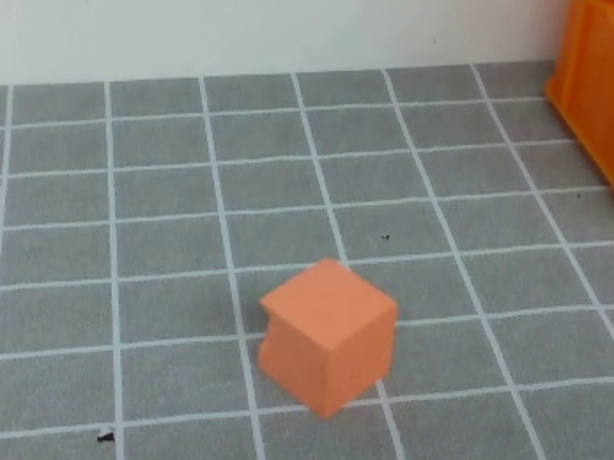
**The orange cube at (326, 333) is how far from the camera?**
I'd estimate 369 mm.

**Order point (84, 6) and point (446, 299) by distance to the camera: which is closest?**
Point (446, 299) is closest.

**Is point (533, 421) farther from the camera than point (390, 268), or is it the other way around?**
Point (390, 268), I'd say.

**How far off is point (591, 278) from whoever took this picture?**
That's 454 mm.

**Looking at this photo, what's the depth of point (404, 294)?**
441 mm.

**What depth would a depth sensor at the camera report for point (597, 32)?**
Roughly 502 mm from the viewpoint.

